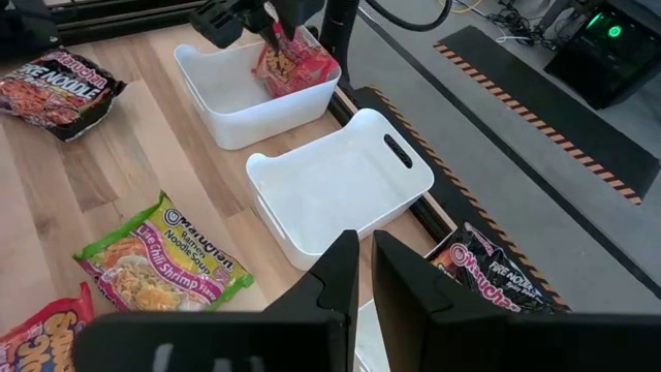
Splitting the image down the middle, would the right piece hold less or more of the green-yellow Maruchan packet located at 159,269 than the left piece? Less.
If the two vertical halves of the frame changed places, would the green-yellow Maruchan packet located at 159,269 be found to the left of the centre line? No.
